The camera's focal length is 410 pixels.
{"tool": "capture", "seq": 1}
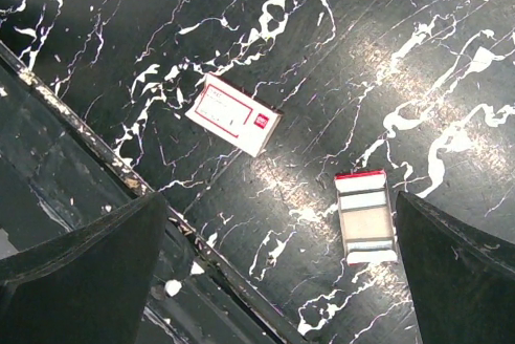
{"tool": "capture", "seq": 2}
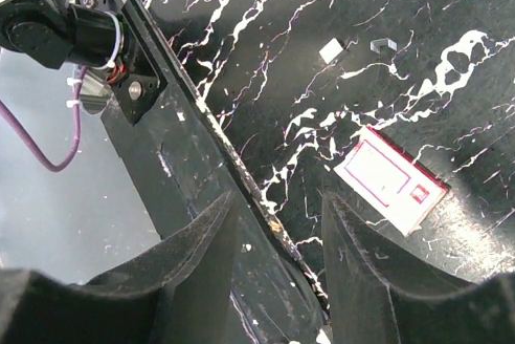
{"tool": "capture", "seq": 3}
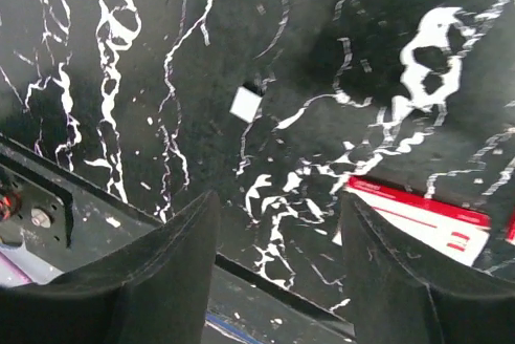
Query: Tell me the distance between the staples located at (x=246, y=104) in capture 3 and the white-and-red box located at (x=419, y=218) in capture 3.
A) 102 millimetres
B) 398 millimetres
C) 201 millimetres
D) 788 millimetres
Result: A
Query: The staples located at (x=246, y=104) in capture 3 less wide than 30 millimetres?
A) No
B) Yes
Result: B
